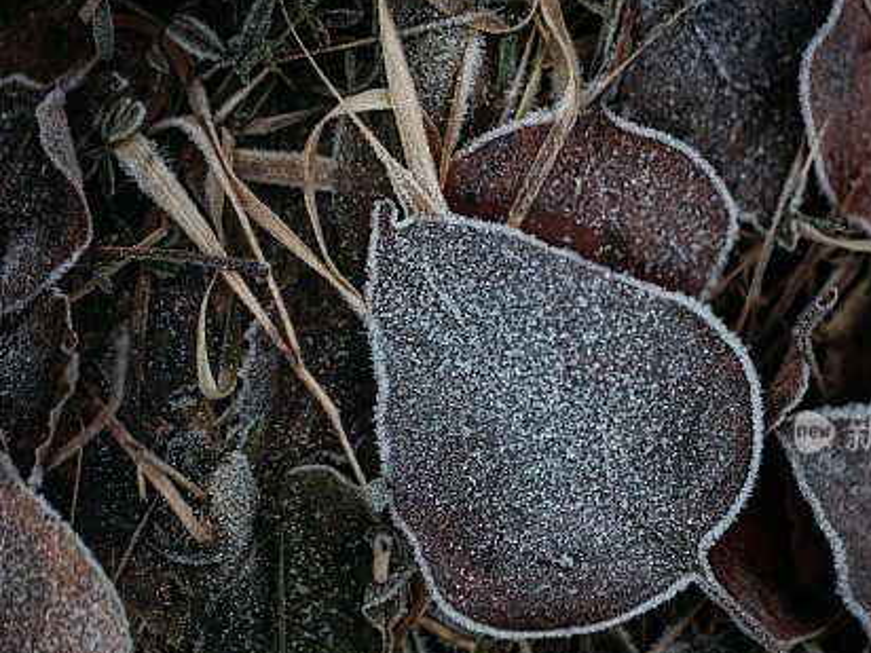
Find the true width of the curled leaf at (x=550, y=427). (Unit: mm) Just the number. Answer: 49
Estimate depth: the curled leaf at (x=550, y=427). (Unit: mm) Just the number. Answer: 210
